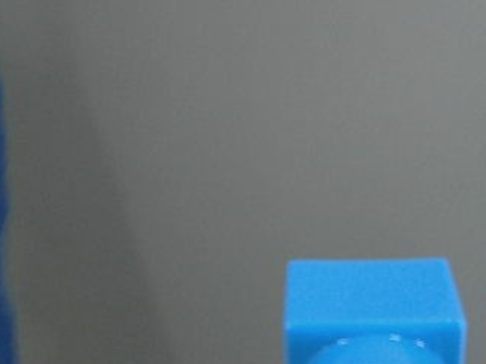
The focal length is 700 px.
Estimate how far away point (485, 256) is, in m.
0.326
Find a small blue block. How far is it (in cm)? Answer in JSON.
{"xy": [375, 330], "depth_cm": 14.3}
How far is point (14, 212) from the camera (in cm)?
29.8
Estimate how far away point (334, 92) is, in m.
0.320
